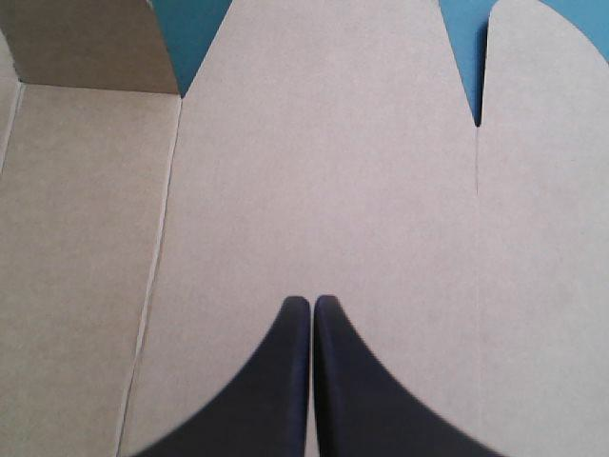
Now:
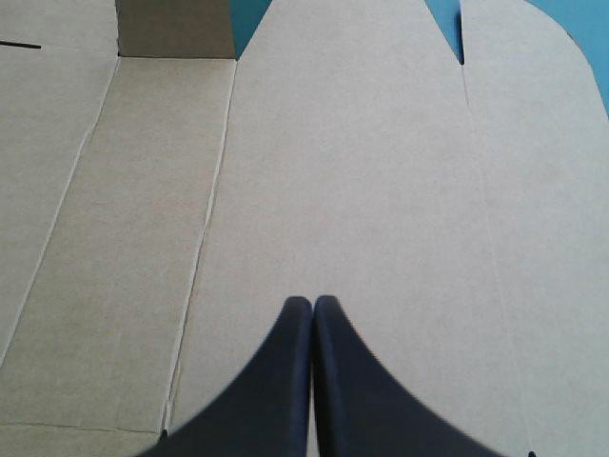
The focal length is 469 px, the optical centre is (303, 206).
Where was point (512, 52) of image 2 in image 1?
[544, 111]
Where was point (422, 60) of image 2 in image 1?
[427, 116]
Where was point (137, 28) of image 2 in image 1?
[38, 53]
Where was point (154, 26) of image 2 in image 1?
[62, 53]
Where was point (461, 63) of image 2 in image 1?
[477, 123]
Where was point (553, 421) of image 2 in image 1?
out of view
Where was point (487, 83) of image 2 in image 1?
[506, 159]
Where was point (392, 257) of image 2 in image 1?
hidden
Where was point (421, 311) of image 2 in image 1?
out of view
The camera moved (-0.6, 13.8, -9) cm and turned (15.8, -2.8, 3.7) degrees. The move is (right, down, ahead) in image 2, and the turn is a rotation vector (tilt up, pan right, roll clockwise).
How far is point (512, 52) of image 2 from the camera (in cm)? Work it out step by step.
In image 1: (544, 111)
Lens distortion: small
With the camera's turn undone = (544, 111) rotated by (-15.8, 2.8, -3.7) degrees = (566, 225)
Disparity in y = 225 - 52 = 173 px
Pixels from centre = 225 - 206 = 19 px
Depth = (focal length * move down - pixels from centre * move ahead) / disparity = (469 * 13.8 - 19 * (-9)) / 173 = (6472.2 - (-171)) / 173 = 6643.2 / 173 = 38.4 cm
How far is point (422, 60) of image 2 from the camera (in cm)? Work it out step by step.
In image 1: (427, 116)
Lens distortion: small
With the camera's turn undone = (427, 116) rotated by (-15.8, 2.8, -3.7) degrees = (448, 238)
Disparity in y = 238 - 60 = 178 px
Pixels from centre = 238 - 206 = 32 px
Depth = (focal length * move down - pixels from centre * move ahead) / disparity = (469 * 13.8 - 32 * (-9)) / 178 = (6472.2 - (-288)) / 178 = 6760.2 / 178 = 38.0 cm
